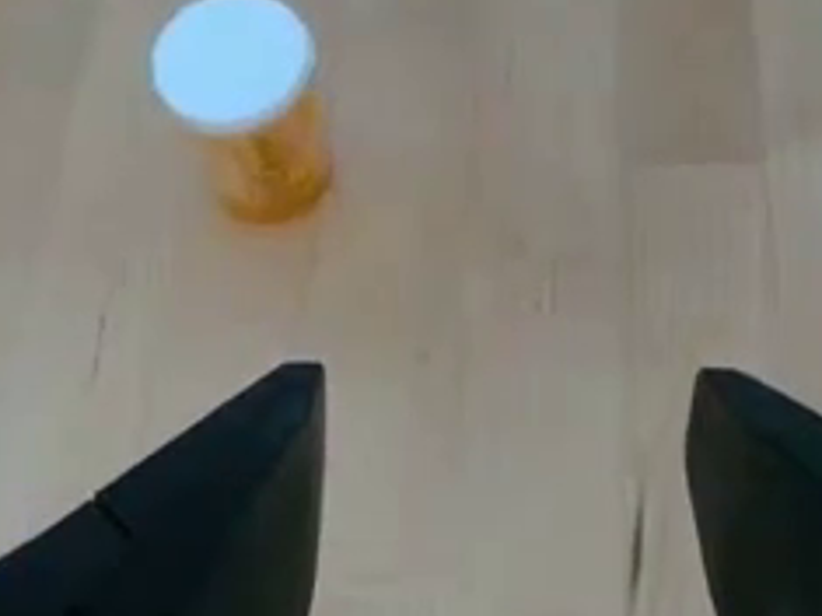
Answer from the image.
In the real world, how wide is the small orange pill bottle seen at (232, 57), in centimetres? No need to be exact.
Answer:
4 centimetres
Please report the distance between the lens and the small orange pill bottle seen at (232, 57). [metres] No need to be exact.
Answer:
0.32 metres
